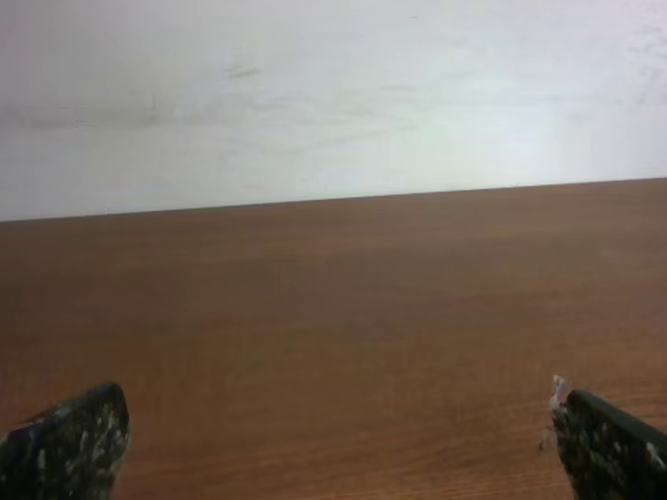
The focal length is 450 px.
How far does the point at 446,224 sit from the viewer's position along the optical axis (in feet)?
1.84

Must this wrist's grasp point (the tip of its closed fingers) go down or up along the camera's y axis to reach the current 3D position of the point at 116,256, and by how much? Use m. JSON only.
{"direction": "up", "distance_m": 0.027}

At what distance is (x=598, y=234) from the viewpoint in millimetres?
522

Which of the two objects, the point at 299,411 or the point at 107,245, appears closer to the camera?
the point at 299,411

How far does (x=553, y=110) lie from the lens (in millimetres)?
606

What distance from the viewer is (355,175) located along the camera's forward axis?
2.070 feet

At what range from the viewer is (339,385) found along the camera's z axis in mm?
335

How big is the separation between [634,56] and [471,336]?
1.581 ft

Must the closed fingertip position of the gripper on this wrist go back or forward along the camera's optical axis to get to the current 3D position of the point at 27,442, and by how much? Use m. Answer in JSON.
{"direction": "back", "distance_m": 0.027}

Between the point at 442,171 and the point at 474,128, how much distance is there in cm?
7.2

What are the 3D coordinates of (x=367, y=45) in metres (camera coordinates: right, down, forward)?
(0.042, -0.252, 0.551)

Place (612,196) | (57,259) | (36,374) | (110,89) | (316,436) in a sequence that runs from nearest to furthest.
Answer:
(316,436)
(36,374)
(57,259)
(110,89)
(612,196)

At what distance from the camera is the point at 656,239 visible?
506 mm

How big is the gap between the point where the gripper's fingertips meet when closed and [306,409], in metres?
0.24

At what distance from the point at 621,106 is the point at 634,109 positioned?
0.070 feet

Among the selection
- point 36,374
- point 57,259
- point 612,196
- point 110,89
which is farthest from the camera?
point 612,196

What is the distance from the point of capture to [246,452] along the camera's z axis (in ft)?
0.95

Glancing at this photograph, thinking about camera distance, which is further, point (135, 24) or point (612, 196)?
point (612, 196)

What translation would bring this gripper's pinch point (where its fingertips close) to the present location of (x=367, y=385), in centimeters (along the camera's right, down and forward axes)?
(2.2, 6.7, 23.8)

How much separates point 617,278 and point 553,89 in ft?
0.95

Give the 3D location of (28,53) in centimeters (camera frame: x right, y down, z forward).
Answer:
(-35.1, -22.7, 53.1)

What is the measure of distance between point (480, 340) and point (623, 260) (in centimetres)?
22.3

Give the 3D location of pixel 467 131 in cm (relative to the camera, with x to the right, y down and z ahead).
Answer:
(18.4, -16.3, 61.2)

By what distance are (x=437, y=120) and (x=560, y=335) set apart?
0.34 m

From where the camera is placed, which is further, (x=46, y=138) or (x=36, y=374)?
(x=46, y=138)

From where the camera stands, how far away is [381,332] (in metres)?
0.39

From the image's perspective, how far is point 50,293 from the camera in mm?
459
